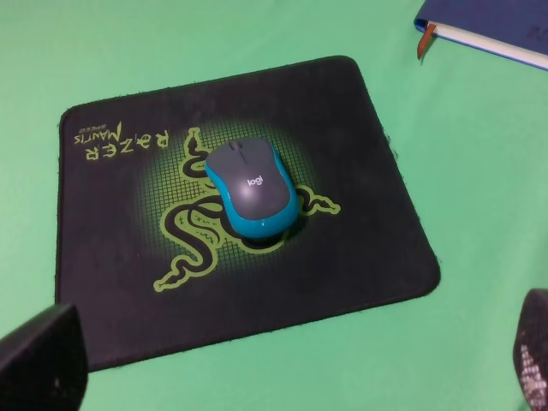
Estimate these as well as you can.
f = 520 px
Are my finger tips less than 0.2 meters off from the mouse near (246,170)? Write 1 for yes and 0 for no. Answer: 0
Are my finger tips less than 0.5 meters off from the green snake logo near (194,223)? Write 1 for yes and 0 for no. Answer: 1
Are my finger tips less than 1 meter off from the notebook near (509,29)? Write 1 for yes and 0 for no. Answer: 1
